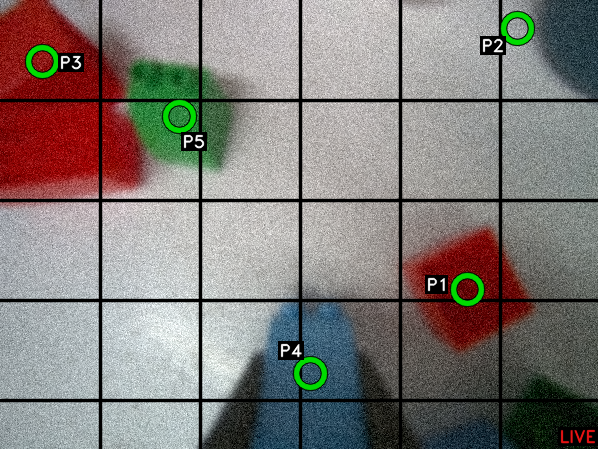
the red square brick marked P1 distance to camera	9 cm
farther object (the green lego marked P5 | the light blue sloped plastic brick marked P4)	the green lego
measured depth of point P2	12 cm
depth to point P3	11 cm
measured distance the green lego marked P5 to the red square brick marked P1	13 cm
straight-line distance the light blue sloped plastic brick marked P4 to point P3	15 cm
